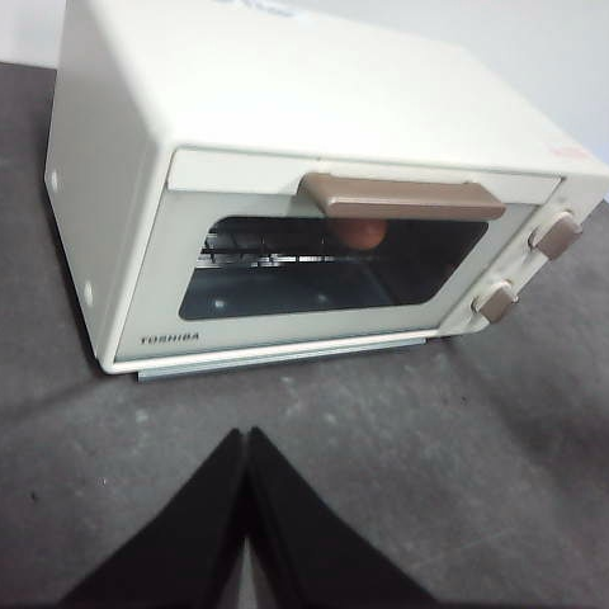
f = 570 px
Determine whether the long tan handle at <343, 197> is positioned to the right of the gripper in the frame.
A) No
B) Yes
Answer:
B
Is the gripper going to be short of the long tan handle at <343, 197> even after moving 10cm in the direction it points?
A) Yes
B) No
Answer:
A
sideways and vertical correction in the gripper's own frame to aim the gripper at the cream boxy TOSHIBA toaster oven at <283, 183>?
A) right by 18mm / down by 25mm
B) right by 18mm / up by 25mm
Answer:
B
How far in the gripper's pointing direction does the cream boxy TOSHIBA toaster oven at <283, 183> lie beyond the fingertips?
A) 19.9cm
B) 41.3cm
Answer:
A
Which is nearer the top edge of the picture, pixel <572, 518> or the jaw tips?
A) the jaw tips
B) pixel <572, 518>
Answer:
A
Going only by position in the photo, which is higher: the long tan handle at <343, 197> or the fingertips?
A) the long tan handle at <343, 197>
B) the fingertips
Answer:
A
